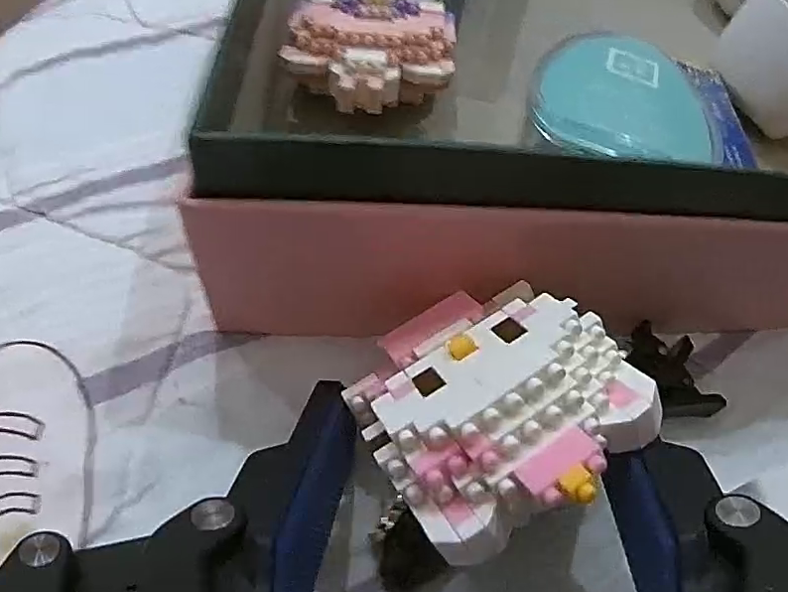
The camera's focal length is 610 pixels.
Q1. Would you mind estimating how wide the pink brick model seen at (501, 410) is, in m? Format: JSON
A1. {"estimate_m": 0.042}

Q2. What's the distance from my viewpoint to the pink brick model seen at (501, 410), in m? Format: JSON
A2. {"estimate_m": 0.085}

